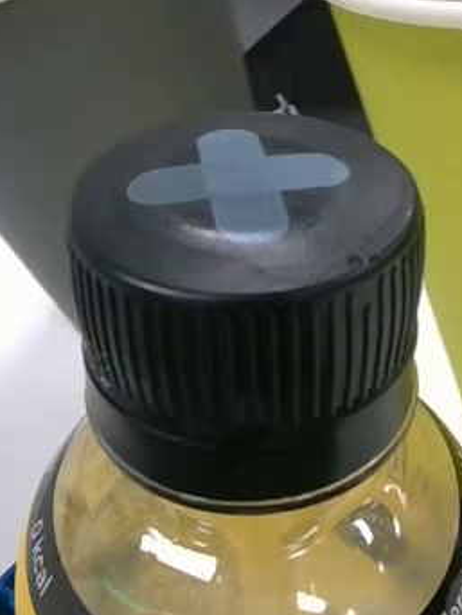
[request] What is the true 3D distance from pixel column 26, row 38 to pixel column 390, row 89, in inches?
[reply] 7.4 inches
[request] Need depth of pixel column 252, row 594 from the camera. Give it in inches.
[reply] 3.2 inches
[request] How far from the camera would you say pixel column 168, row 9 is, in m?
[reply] 0.321 metres
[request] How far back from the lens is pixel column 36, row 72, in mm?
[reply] 310 millimetres
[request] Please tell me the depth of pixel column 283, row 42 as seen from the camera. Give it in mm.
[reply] 2719 millimetres
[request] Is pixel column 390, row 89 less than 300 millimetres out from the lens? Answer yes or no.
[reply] yes
